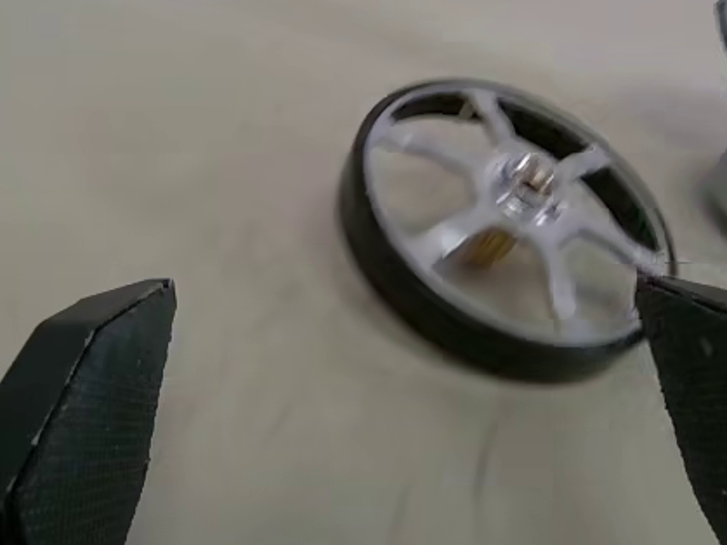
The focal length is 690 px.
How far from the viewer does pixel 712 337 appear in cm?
8.3

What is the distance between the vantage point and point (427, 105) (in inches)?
7.28

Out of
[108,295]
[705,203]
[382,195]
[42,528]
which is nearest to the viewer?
[42,528]

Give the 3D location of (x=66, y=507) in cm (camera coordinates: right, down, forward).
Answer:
(-2.8, 2.3, 6.5)

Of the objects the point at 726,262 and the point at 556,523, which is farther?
the point at 726,262

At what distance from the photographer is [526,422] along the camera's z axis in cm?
14.3

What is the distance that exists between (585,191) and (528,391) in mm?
69

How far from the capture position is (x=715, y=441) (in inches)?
3.25

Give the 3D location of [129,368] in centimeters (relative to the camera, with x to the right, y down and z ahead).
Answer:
(-2.8, 1.2, 8.2)

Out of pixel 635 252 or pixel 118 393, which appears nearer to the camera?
pixel 118 393

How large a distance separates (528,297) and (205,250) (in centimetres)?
8.2

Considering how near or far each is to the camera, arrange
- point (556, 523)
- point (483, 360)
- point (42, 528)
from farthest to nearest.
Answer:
point (483, 360) → point (556, 523) → point (42, 528)

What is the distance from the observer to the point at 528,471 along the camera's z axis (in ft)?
0.434

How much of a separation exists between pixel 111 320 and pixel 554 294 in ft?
0.340

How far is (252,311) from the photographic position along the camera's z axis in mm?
154

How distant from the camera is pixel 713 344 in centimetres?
8.2

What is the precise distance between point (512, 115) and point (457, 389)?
8.7 centimetres

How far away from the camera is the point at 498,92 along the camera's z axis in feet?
0.632

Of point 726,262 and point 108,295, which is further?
point 726,262

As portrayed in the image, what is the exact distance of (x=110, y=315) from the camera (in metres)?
0.079

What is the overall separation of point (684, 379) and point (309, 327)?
0.275 ft

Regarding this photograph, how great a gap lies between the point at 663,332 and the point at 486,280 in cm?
8.5

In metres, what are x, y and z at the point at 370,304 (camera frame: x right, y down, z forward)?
(0.001, 0.008, 0.165)
